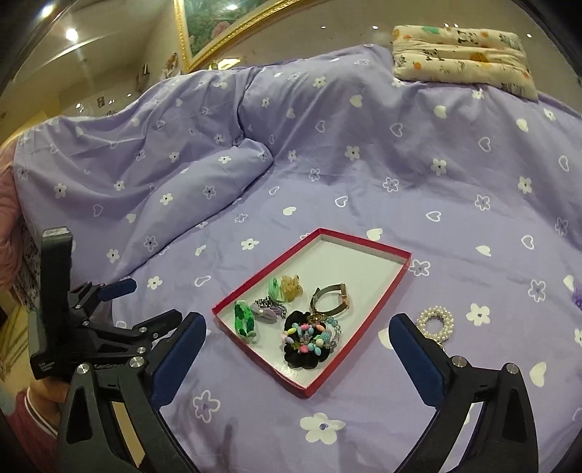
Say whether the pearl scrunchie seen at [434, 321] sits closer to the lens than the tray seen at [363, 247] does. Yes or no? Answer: yes
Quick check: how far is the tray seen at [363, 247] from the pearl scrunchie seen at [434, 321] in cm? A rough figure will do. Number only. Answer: 21
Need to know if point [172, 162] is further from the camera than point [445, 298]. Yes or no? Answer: yes
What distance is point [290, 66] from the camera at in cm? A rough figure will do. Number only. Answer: 66
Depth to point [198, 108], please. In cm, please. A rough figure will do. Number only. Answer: 74
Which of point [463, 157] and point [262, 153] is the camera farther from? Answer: point [262, 153]
